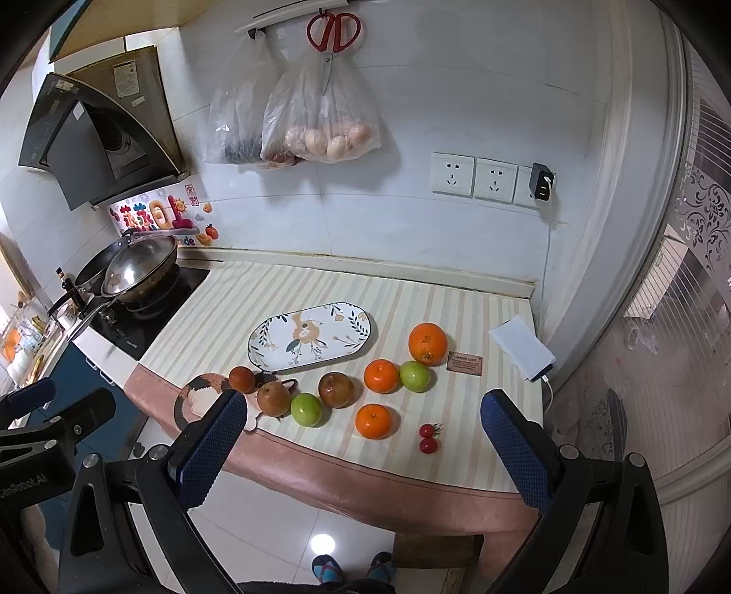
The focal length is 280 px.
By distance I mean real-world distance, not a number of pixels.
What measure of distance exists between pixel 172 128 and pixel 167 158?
0.425 feet

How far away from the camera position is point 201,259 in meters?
0.93

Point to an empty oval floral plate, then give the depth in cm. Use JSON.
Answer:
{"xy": [310, 336], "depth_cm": 62.7}

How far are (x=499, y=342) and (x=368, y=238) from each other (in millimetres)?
404

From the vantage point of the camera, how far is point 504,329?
58.1 cm

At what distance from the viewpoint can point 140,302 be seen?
687mm

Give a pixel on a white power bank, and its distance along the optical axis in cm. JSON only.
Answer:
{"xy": [522, 347], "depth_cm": 54.1}

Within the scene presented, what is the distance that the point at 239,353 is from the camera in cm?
61.5

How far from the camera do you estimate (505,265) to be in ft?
2.07

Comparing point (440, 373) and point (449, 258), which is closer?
point (440, 373)

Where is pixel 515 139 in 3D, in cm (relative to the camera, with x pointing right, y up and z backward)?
(29.2, 33.0, -41.3)

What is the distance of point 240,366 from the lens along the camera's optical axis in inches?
23.26

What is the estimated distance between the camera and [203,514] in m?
0.91

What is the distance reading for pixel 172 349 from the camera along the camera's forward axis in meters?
0.64

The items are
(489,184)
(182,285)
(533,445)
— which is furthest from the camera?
(182,285)

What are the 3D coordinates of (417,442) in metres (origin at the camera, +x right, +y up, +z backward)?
(0.092, -0.226, -0.446)

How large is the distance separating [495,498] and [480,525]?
0.170 feet

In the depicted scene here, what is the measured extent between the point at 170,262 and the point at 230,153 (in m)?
0.44
